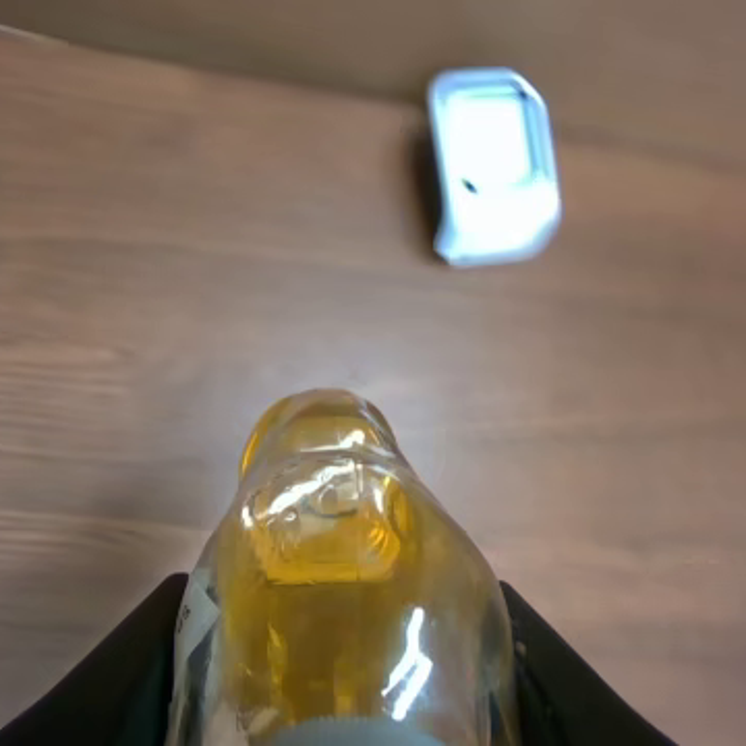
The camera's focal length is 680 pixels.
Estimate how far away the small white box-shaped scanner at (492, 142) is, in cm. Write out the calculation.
Actual size ~ 15.2 cm
Opposite edges: (489, 66), (499, 263)
Size in pixels = sqrt((499 - 489)**2 + (263 - 66)**2) = 197 px
Depth = focal length * actual size / size in pixels = 680 * 15.2 / 197 = 52.5 cm
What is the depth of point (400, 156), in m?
0.59
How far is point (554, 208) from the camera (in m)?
0.53
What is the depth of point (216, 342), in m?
0.52
